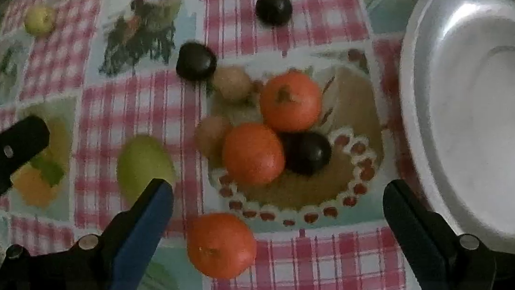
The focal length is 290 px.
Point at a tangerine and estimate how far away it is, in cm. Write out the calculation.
Position in the image: (252, 149)
Endpoints: (222, 154), (283, 154)
Size in the image = 283 - 222 = 61 px
Physical size ≈ 3.3 cm
Depth = focal length * physical size / size in the image = 290 * 3.3 / 61 = 15.7 cm
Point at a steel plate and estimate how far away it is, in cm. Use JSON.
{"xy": [511, 98], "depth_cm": 16.3}
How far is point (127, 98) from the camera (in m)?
0.208
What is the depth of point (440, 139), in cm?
16.2
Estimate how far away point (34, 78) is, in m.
0.239
